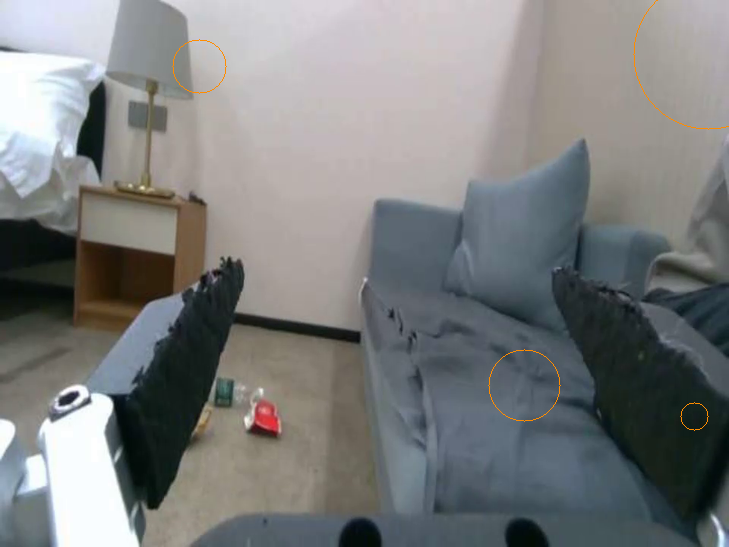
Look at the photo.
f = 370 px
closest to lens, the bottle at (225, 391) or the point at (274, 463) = point at (274, 463)
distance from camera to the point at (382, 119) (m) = 1.9
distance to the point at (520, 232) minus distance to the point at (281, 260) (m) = -0.6
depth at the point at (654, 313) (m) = 0.1
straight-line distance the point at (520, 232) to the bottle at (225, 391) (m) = 1.1
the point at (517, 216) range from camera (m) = 1.4
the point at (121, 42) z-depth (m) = 1.5
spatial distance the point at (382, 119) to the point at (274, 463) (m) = 1.4
